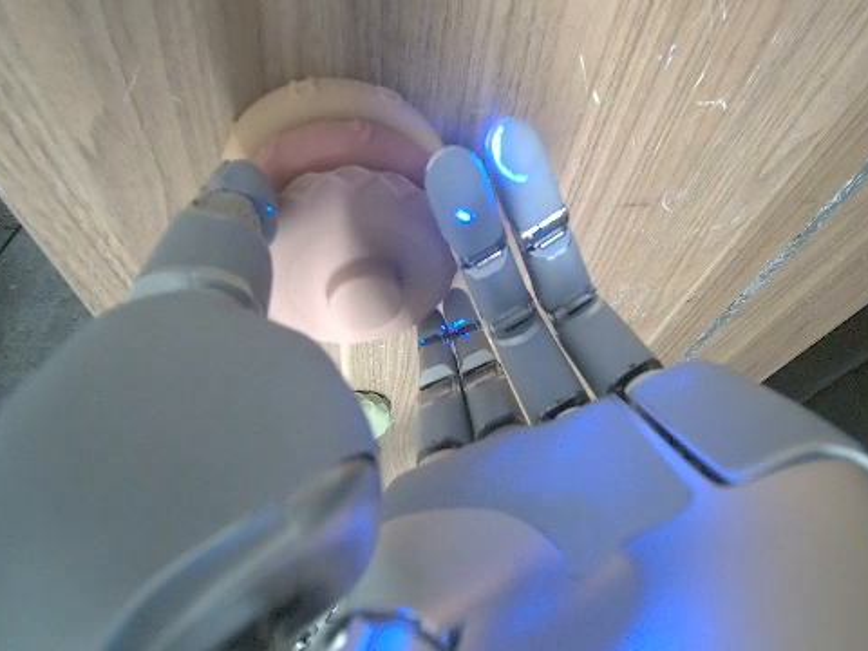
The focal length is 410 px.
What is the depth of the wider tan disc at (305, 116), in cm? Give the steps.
Actual size ≈ 6.1 cm
Edge pixels: (236, 120), (418, 112)
Size in pixels = √((418 - 236)² + (120 - 112)²) = 182 px
Distance from the camera = focal length × actual size / size in pixels = 410 × 6.1 / 182 = 13.7 cm
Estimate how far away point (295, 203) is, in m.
0.120
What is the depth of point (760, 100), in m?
0.207
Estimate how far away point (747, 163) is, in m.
0.240
